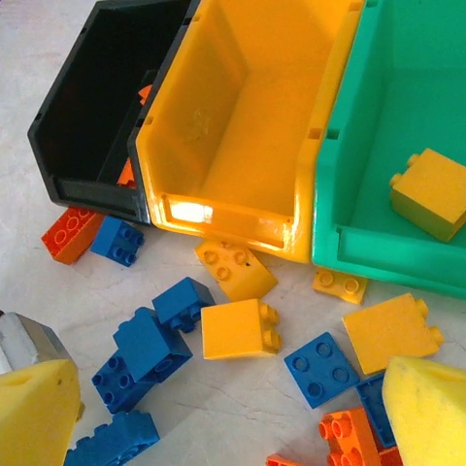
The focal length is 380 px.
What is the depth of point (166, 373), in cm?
26.8
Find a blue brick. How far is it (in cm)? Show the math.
Position in the image: (321, 371)
Endpoints: (297, 384), (344, 356)
Size in the image = √((344 - 297)² + (384 - 356)²) = 55 px
True size ≈ 3.1 cm
Distance from the camera = focal length · true size / size in the image = 380 · 3.1 / 55 = 21.4 cm
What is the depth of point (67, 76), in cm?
32.2
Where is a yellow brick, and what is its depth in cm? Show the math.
Position in the image: (384, 330)
Endpoints: (353, 347), (425, 321)
Size in the image = √((425 - 353)² + (347 - 321)²) = 77 px
True size ≈ 3.8 cm
Distance from the camera = focal length · true size / size in the image = 380 · 3.8 / 77 = 18.8 cm
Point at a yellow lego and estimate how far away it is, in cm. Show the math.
Position in the image: (438, 193)
Endpoints: (415, 224), (454, 162)
Size in the image = √((454 - 415)² + (224 - 162)²) = 73 px
True size ≈ 4.1 cm
Distance from the camera = focal length · true size / size in the image = 380 · 4.1 / 73 = 21.3 cm
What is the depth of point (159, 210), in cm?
27.1
